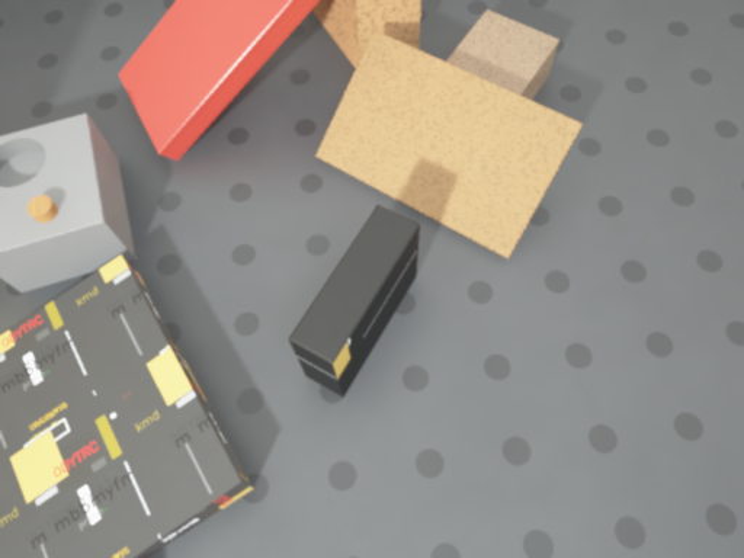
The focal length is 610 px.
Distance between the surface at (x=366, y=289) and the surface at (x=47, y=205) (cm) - 17.1 centimetres
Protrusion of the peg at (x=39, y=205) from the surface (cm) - 0.7 centimetres
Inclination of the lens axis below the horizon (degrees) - 65°
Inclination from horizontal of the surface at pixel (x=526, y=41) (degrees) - 0°
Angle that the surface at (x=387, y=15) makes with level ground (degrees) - 90°
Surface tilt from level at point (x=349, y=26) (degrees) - 90°
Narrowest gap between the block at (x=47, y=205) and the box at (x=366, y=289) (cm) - 12.2 centimetres
